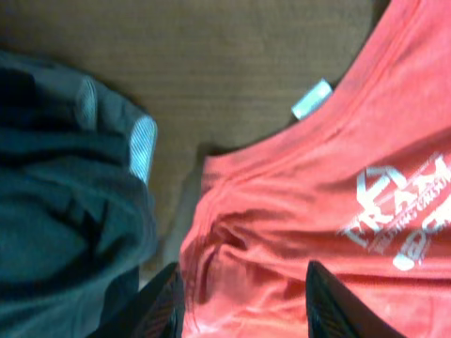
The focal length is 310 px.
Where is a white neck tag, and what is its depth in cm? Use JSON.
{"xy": [311, 99], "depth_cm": 23.7}
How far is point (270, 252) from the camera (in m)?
0.248
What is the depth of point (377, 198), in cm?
24.4
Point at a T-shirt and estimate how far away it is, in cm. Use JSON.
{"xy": [396, 112], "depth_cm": 23.6}
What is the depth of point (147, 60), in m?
0.229
